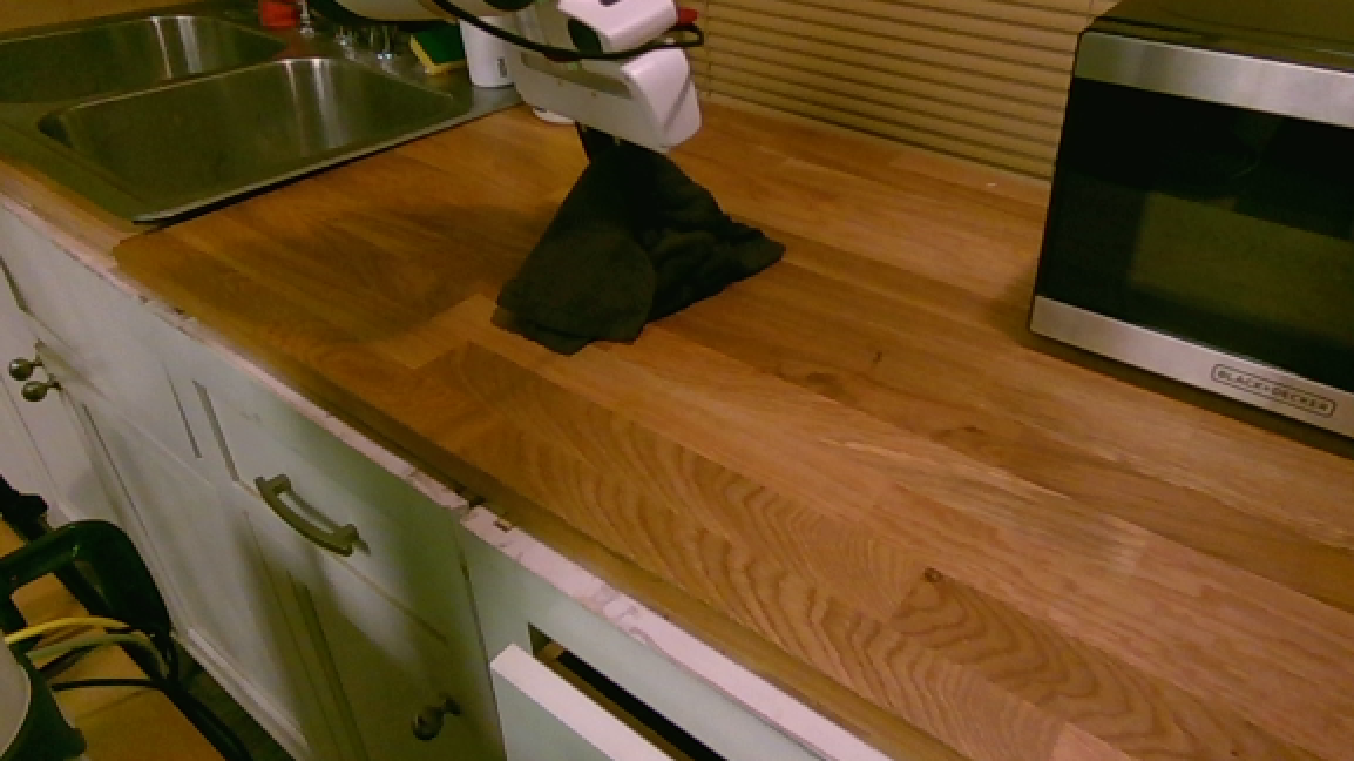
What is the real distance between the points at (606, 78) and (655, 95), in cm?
5.7
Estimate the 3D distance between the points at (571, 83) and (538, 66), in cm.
4.8
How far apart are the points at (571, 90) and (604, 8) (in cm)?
10.0
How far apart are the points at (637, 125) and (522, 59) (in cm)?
14.3
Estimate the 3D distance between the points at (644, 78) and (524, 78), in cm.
17.8
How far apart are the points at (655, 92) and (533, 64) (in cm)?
15.9
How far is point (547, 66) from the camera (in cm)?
72.9
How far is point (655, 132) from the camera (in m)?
0.66
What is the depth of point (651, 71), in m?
0.63
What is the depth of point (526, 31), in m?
0.66
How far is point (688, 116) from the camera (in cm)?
66.0
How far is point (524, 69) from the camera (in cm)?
75.5
